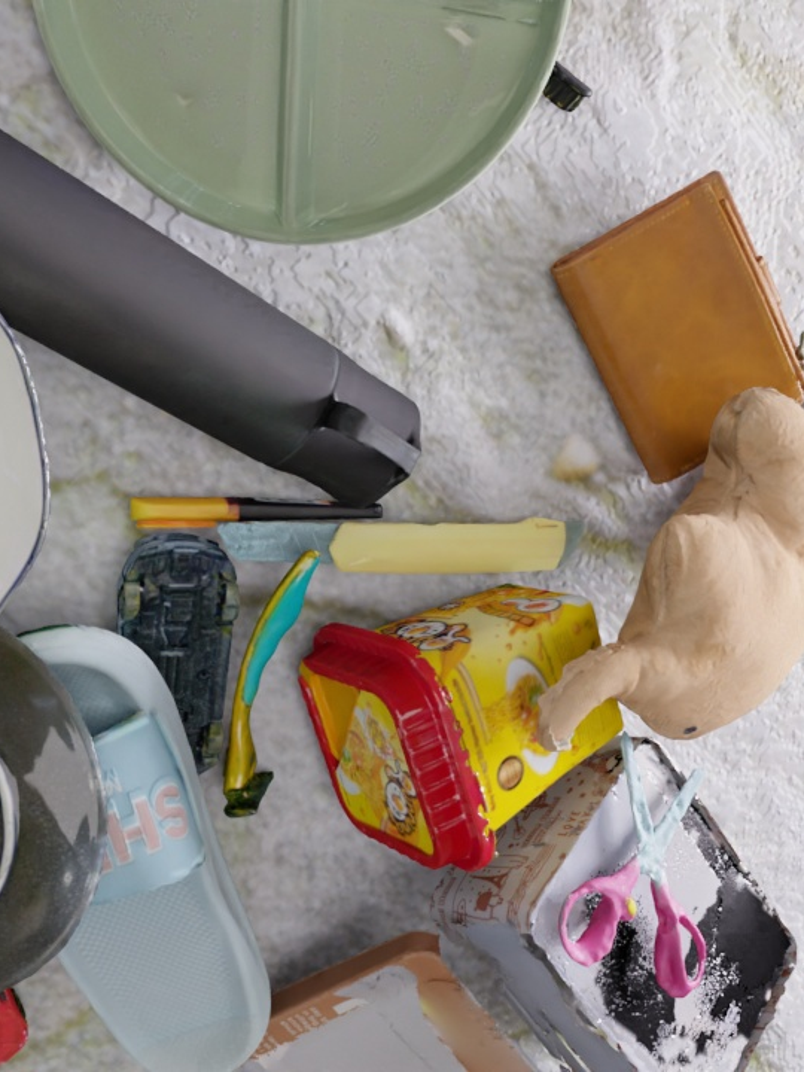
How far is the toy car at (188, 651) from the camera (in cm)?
64.1
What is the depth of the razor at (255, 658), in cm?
64.5
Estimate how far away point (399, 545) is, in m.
0.66
